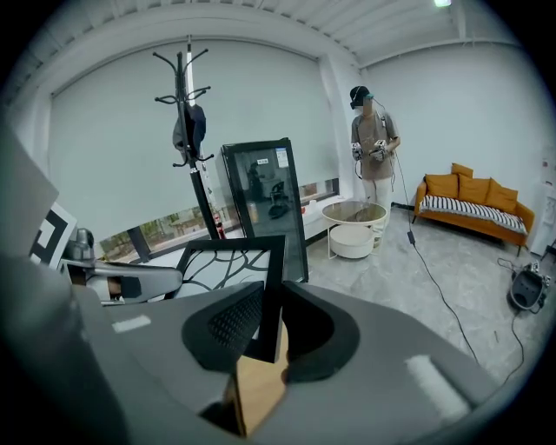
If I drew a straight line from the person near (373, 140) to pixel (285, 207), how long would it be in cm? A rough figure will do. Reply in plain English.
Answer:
Just about 107 cm.
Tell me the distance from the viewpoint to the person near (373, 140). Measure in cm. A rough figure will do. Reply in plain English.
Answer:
93 cm.
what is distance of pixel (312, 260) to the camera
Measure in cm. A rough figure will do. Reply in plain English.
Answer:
Pixel (312, 260) sits about 119 cm away.
